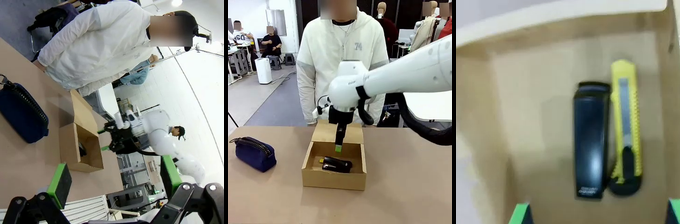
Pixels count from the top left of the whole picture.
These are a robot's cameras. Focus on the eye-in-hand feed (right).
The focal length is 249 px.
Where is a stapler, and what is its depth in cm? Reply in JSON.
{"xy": [590, 141], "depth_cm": 23.4}
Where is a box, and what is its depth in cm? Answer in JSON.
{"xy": [472, 124], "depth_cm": 22.0}
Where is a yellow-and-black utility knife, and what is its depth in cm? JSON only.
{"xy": [625, 127], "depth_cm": 25.4}
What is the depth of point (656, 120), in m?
0.26
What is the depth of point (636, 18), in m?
0.23
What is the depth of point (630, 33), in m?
0.23
